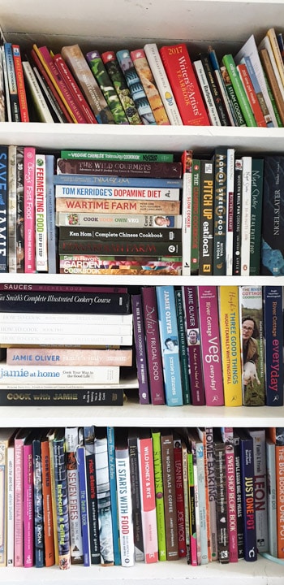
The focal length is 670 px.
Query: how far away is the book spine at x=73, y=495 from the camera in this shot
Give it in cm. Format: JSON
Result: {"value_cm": 128}
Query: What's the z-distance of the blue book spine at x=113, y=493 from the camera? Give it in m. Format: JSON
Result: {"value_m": 1.28}
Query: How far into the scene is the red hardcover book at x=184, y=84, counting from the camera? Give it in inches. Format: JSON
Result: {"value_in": 50}
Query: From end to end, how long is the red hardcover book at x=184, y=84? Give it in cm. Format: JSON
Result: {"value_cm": 16}
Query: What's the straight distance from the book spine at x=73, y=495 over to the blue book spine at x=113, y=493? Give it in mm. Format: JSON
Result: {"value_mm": 76}
